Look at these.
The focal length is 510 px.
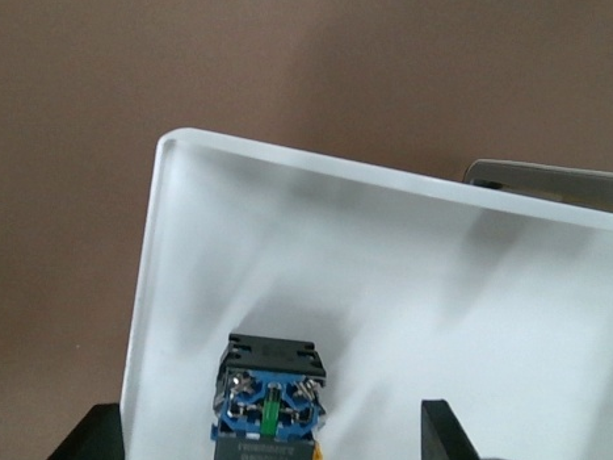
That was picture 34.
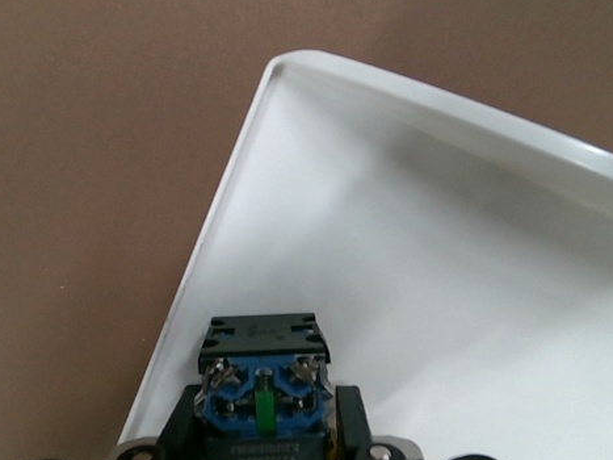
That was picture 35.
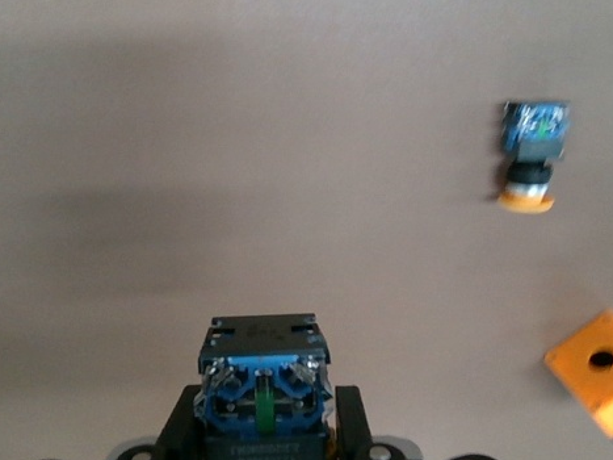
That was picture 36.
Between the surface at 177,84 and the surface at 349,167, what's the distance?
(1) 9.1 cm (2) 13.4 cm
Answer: 2
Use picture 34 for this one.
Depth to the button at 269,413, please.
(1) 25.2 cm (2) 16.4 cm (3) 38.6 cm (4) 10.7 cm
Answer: 2
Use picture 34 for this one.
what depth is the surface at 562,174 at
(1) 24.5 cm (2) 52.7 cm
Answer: 1
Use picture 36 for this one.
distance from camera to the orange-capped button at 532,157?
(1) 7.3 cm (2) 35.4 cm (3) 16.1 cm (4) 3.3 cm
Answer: 2
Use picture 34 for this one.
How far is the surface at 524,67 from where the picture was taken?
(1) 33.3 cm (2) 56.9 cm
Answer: 1
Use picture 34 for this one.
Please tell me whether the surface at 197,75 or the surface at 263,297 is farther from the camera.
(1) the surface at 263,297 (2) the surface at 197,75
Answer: 2
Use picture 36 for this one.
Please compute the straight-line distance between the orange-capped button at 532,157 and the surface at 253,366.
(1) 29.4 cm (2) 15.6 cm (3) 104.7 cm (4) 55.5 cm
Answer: 1
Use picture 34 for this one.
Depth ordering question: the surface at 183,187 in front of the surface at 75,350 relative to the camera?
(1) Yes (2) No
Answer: 1
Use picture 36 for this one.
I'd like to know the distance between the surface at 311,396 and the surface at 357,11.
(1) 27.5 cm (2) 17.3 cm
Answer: 1
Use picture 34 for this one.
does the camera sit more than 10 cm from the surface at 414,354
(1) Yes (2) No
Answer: 1
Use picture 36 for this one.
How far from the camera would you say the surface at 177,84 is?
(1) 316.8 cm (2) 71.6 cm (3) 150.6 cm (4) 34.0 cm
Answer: 4
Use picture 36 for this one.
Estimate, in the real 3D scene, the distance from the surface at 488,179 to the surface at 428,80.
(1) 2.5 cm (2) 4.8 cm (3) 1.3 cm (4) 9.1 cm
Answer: 4
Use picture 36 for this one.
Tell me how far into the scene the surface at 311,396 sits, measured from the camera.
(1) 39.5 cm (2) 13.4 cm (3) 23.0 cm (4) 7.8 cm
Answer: 2
